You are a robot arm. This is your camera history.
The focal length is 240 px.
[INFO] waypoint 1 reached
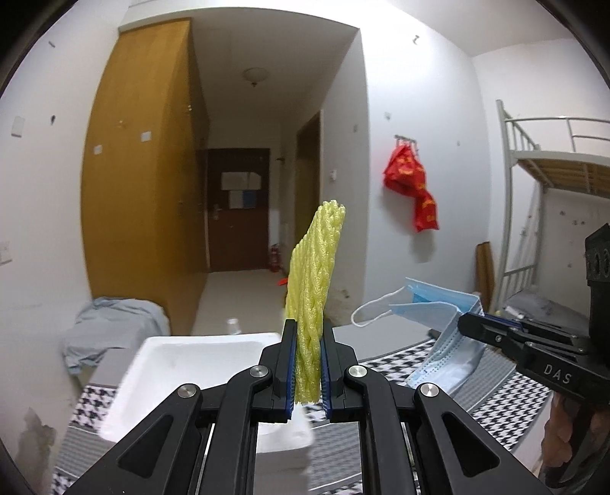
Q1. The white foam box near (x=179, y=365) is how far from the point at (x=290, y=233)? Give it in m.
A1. 3.01

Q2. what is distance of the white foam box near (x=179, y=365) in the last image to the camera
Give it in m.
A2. 0.25

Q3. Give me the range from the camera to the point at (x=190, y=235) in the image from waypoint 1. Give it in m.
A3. 2.21

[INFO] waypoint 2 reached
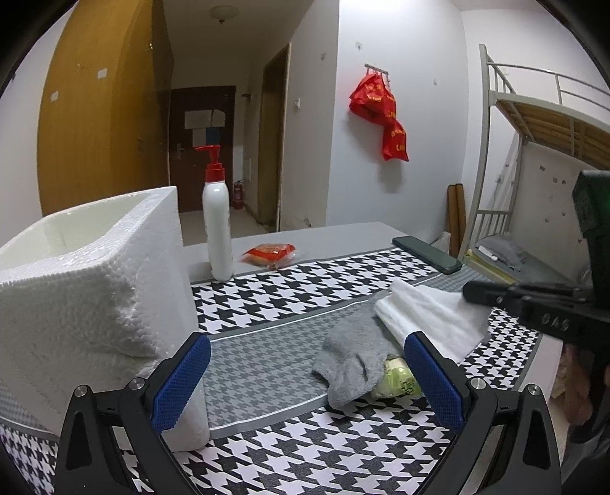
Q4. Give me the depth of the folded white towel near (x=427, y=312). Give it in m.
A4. 0.19

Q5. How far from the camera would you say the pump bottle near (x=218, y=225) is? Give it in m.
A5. 0.30

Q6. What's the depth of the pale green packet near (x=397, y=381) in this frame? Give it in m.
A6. 0.16

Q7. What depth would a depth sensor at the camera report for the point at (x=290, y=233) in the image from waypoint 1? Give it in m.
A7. 3.21

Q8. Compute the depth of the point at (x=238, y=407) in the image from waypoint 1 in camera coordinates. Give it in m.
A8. 0.06

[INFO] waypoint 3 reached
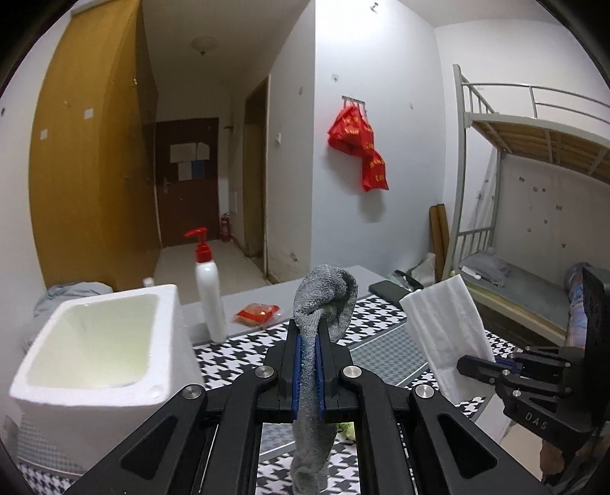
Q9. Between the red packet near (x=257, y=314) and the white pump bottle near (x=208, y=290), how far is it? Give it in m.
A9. 0.13

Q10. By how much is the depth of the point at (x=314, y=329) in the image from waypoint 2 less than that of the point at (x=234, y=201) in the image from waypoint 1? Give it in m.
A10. 3.34

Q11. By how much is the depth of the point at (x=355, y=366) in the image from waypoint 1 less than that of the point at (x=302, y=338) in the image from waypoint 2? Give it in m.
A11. 0.17

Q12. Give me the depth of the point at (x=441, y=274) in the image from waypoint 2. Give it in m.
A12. 0.40

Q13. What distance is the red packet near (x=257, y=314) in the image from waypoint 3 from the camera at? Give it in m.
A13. 0.44

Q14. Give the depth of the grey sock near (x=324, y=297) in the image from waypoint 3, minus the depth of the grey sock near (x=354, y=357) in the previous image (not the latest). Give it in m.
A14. -0.07

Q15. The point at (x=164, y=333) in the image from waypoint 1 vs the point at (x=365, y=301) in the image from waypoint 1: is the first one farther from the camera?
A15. No

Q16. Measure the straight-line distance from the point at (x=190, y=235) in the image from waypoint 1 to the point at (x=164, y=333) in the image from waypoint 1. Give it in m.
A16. 1.32

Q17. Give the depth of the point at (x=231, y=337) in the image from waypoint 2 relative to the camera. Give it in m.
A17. 0.24

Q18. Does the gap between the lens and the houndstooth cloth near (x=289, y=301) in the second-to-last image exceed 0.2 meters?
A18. Yes

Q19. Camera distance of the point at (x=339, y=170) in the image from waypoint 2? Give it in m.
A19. 1.35

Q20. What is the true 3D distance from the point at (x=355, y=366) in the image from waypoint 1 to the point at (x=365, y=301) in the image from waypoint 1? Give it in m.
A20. 1.54

